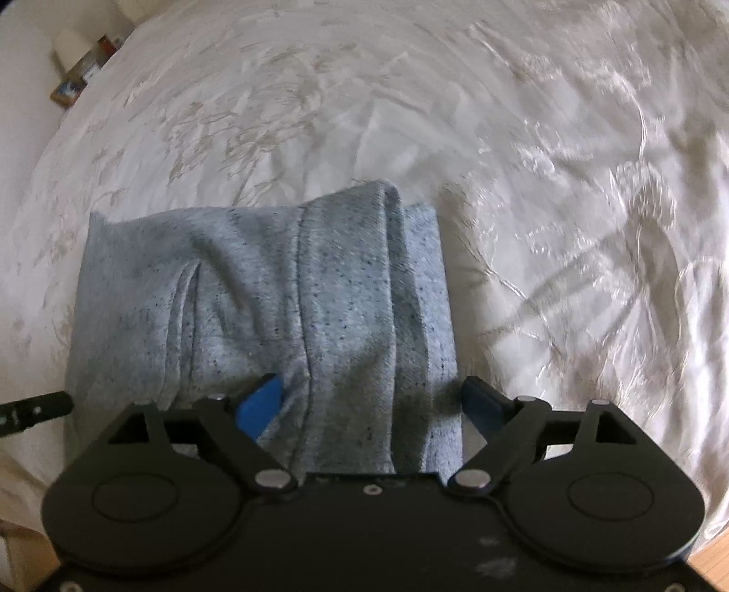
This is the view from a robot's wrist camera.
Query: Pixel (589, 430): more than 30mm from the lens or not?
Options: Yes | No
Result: Yes
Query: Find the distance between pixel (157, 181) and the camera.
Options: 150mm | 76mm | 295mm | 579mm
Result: 295mm
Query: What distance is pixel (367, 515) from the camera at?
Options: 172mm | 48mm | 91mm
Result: 48mm
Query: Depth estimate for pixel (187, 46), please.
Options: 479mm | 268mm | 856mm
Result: 479mm
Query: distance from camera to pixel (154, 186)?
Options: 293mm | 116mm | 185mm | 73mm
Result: 293mm
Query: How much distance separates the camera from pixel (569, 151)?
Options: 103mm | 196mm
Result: 196mm
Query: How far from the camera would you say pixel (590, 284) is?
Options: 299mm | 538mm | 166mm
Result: 166mm
